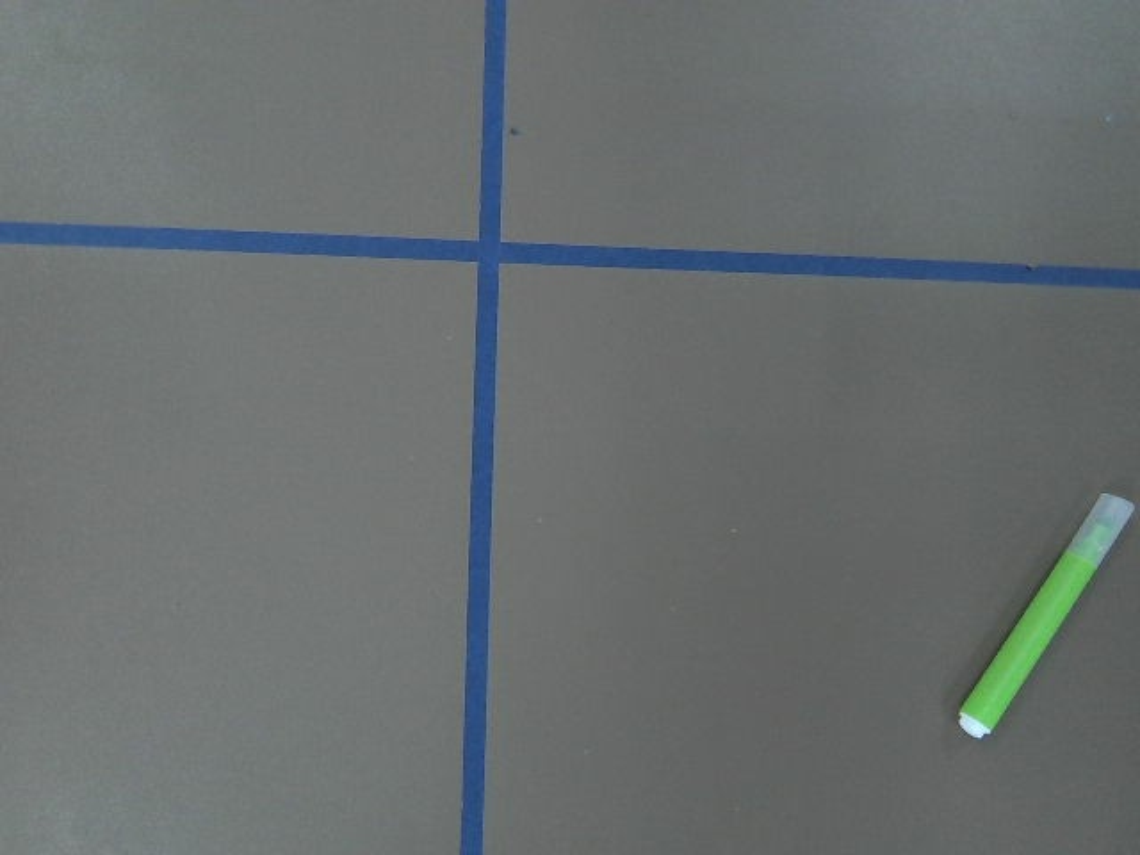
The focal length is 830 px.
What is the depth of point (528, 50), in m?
0.398
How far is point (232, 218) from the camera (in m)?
0.385
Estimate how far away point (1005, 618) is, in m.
0.400
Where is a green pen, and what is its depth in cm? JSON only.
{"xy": [1046, 613], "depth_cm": 38.8}
